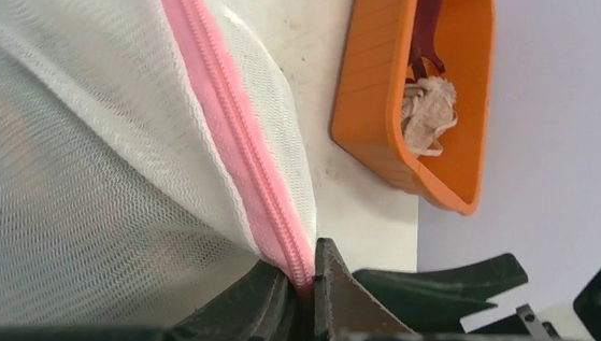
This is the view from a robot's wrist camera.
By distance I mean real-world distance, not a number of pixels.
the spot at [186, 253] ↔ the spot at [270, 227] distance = 3.4 cm.
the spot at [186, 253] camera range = 12.8 cm.
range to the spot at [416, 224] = 74.4 cm.
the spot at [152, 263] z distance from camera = 12.7 cm.
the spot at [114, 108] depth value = 12.4 cm.
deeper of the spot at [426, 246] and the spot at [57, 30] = The spot at [426, 246].
